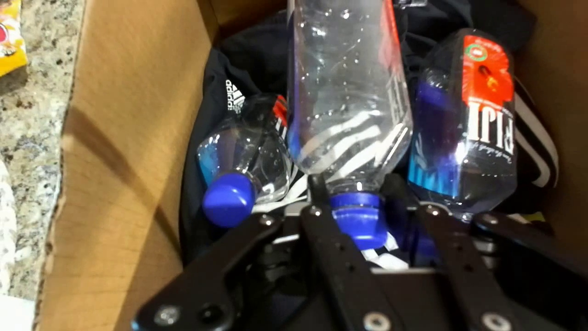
Question: how far away is the FIJI bottle @ (463, 124) from the camera in this shot
I need it in centimetres.
Answer: 23.8 cm.

Question: how far is pixel (500, 22) from the FIJI bottle @ (463, 124) in real life
I need it in centimetres.
Answer: 13.9 cm.

Question: how far between pixel (516, 35) and pixel (327, 309)
I need it in centimetres.
Answer: 33.7 cm.

Question: Judging from the image, how far is pixel (298, 179) from pixel (431, 172), in centimetres?
Answer: 10.1 cm.

Question: Estimate the distance that separates pixel (358, 38) and pixel (66, 157). I need it in centimetres.
Answer: 14.5 cm.

Question: Does pixel (327, 309) appear closer to the camera than pixel (66, 157) in this picture?
Answer: Yes.

Question: how far away is pixel (500, 22) from the camera in this shot
I need it in centimetres.
Answer: 30.6 cm.

Question: Which has the larger distance to the camera, pixel (298, 179) or pixel (516, 35)?
Answer: Pixel (516, 35).

